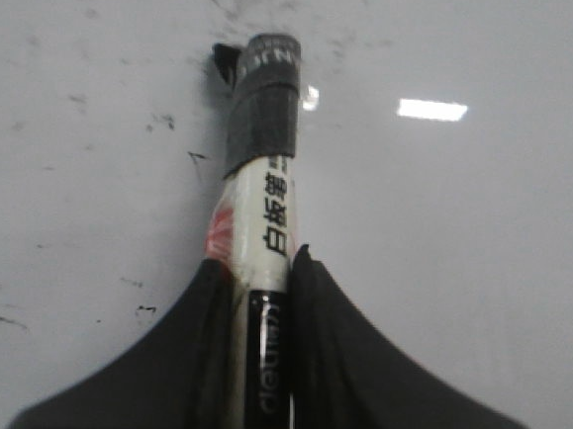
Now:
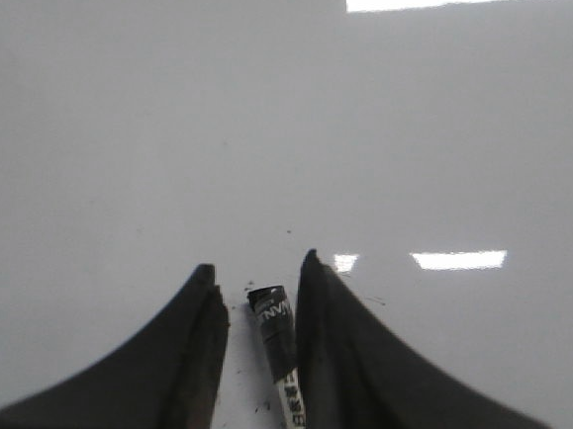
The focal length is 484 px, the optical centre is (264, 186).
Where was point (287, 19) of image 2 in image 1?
out of view
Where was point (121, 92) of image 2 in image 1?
out of view
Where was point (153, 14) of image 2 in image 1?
out of view
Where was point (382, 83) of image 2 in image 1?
out of view
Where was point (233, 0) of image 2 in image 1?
out of view
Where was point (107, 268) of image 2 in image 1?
out of view
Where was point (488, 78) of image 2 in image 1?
out of view
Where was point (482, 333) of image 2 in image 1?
[563, 29]
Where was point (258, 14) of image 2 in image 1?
out of view
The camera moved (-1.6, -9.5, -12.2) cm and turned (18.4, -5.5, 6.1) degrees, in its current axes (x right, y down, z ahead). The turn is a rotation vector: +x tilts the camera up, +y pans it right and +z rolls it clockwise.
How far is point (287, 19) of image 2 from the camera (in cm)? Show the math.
In image 1: out of view, so can't triangulate
Estimated depth: about 32.3 cm
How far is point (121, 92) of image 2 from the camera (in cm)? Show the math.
In image 1: out of view, so can't triangulate
Estimated depth: about 32.3 cm
